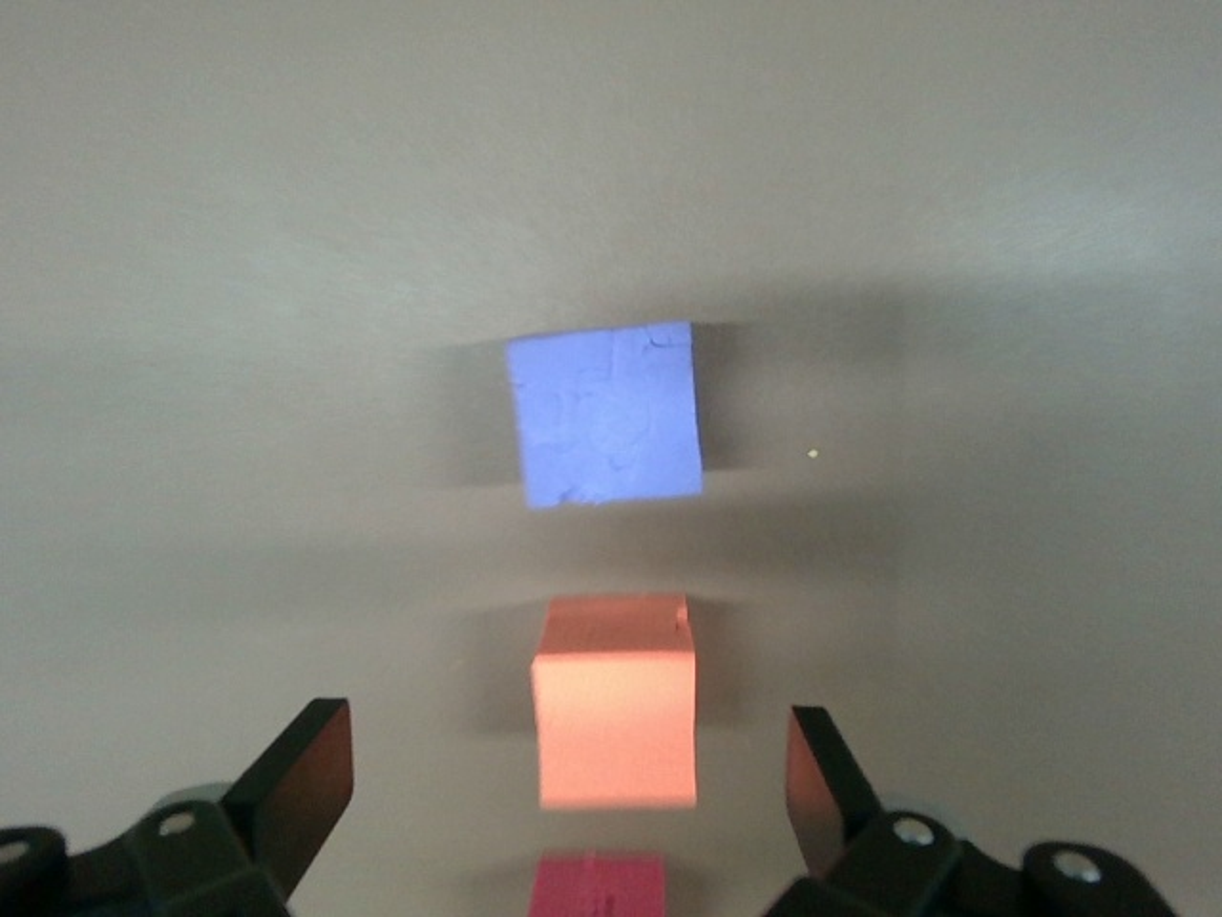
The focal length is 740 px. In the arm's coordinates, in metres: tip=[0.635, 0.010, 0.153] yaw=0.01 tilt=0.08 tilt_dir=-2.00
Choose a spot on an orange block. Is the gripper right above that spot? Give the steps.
Orange block: pixel (613, 669)
Where the gripper would land: (606, 550)
Gap right in the picture ≈ 0.005 m
Gap up in the picture ≈ -0.027 m
Picture right, in the arm's axes = (cos(yaw), sin(yaw)) = (cos(0.01), sin(0.01)) = (1.000, 0.010)
Picture up, in the arm's axes = (-sin(yaw), cos(yaw)) = (-0.010, 1.000)
Move = gap right × picture right + gap up × picture up = 0.005 × (1.000, 0.010) + (-0.027) × (-0.010, 1.000) = (0.005, -0.027) m
Goal = tip + move = (0.635, 0.010) + (0.005, -0.027) = (0.640, -0.017) m
Distance to move = √(0.005² + (-0.027)²) = 0.027 m
Lined up (within 0.02 m)? 0.027 ≥ 0.02, so no
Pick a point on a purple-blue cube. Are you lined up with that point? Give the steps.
Purple-blue cube: pixel (604, 400)
Where the gripper would land: (606, 550)
Gap right in the picture ≈ 0.004 m
Gap up in the picture ≈ 0.070 m
Picture right, in the arm's axes = (cos(yaw), sin(yaw)) = (cos(0.01), sin(0.01)) = (1.000, 0.010)
Picture up, in the arm's axes = (-sin(yaw), cos(yaw)) = (-0.010, 1.000)
Move = gap right × picture right + gap up × picture up = 0.004 × (1.000, 0.010) + 0.070 × (-0.010, 1.000) = (0.003, 0.070) m
Goal = tip + move = (0.635, 0.010) + (0.003, 0.070) = (0.638, 0.080) m
Distance to move = √(0.003² + 0.070²) = 0.070 m
Lined up (within 0.02 m)? 0.070 ≥ 0.02, so no
